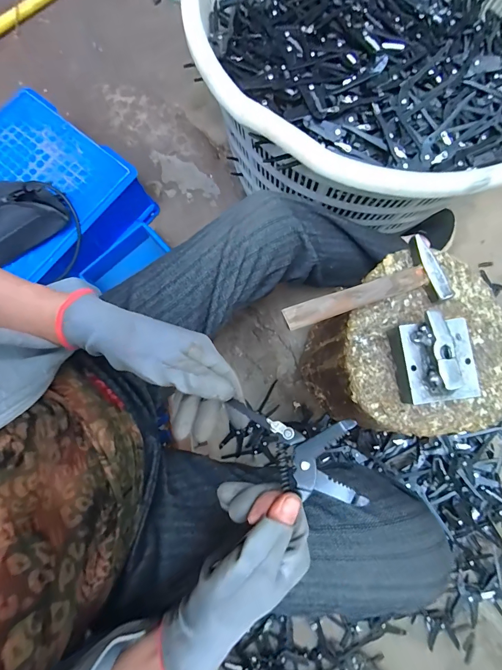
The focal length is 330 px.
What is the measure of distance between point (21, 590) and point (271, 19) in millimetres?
756

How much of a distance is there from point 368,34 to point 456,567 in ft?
3.092

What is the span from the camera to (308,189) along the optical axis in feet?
1.842

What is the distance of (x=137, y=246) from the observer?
80.2 centimetres

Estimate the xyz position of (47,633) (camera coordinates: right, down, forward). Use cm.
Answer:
(-11.7, 17.2, 19.2)

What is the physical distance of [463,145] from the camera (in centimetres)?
50.0

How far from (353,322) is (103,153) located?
0.628m

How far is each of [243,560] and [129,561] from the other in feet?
0.609

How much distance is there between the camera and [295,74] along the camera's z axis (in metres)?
0.475

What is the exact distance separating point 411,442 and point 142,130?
98.6 cm

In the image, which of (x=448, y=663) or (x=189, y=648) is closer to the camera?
(x=189, y=648)

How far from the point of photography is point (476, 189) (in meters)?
0.449

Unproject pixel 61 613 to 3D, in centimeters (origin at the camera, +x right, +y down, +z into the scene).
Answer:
(-11.6, 17.0, 20.3)

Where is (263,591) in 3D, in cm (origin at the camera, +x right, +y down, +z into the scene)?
(0.8, 17.1, 22.1)

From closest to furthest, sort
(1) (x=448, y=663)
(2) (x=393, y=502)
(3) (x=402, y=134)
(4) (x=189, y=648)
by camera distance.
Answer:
(4) (x=189, y=648) → (2) (x=393, y=502) → (3) (x=402, y=134) → (1) (x=448, y=663)

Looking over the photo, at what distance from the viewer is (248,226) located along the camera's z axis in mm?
449

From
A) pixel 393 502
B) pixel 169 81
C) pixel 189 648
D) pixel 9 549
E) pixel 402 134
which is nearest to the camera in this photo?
pixel 9 549

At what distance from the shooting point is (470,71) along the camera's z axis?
0.535 metres

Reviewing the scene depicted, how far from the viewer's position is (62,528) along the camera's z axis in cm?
23.4

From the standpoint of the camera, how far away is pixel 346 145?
1.526ft

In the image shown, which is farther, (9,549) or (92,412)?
(92,412)

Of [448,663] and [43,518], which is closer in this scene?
[43,518]

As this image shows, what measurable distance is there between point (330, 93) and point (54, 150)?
0.571 metres
